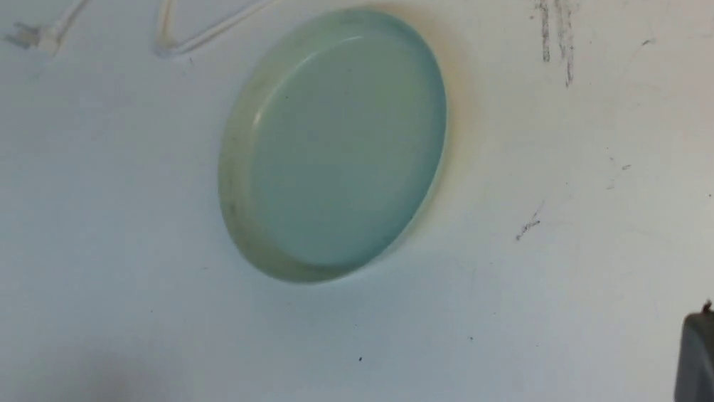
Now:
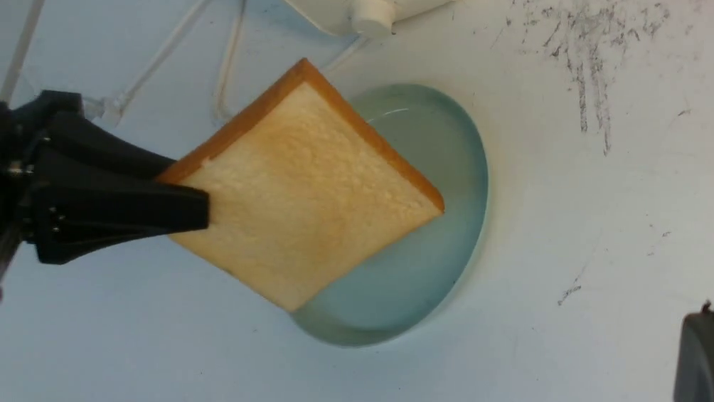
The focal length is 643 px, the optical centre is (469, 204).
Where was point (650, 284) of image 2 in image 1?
[608, 218]
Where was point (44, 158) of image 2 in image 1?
moved
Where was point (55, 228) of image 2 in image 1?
moved
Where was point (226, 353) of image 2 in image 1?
[176, 292]
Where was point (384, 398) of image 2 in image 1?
[338, 334]
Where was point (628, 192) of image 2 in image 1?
[589, 124]
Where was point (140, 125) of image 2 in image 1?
[80, 54]
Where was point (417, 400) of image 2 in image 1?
[372, 336]
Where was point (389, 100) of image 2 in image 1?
[343, 27]
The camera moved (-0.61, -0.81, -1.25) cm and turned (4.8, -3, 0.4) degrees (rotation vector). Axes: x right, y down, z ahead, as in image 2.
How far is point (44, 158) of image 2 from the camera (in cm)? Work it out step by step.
In image 1: it moved, so can't triangulate
Depth ≈ 31.0 cm
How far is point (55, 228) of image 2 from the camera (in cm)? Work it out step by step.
In image 1: it moved, so can't triangulate
Depth ≈ 31.0 cm
